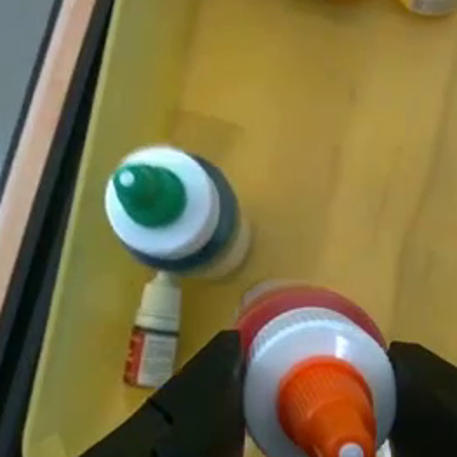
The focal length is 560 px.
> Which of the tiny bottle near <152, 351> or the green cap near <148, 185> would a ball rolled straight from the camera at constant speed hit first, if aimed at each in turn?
the green cap
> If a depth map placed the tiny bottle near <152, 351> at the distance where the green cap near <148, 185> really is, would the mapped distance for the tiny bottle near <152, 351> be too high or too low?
too low
